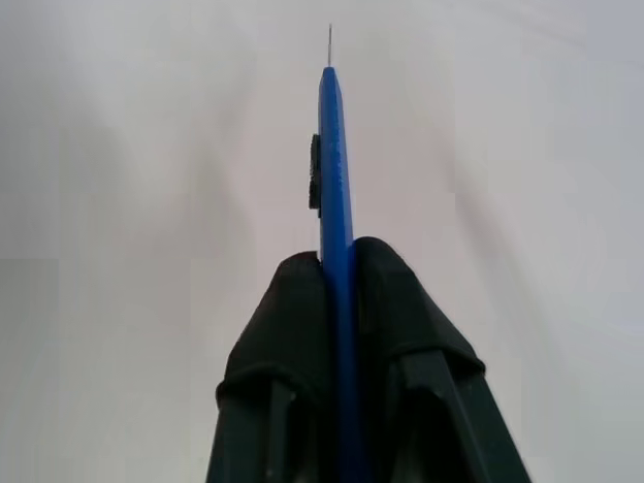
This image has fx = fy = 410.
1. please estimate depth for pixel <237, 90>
Close to 199 millimeters.
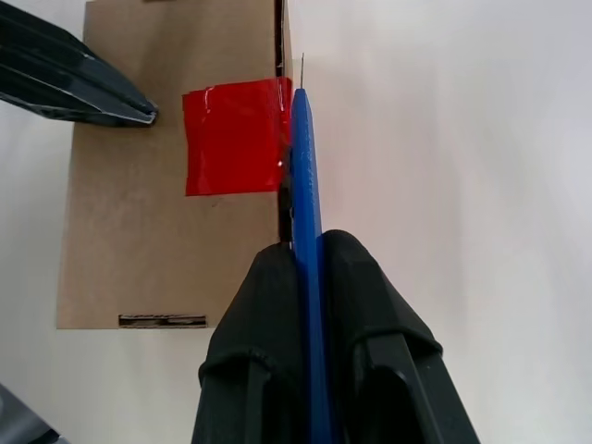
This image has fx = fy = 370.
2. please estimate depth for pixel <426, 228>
Close to 185 millimeters.
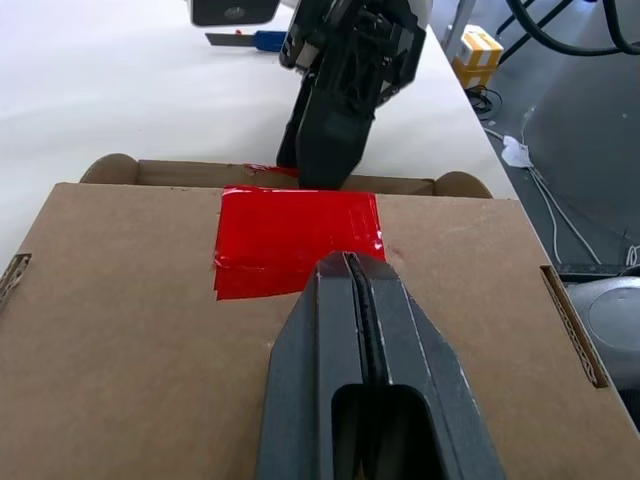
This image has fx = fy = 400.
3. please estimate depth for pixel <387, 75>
Close to 156 millimeters.
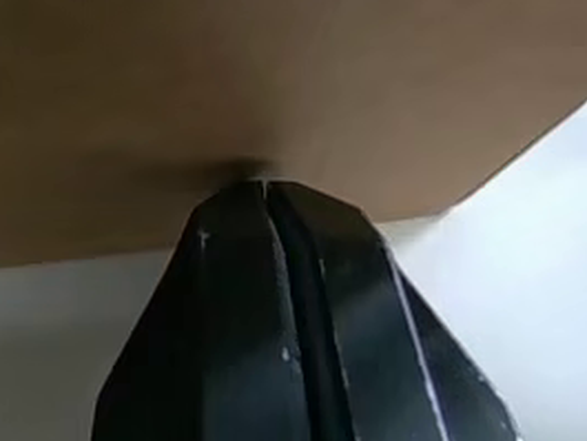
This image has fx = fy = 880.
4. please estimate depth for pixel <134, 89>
Close to 71 millimeters.
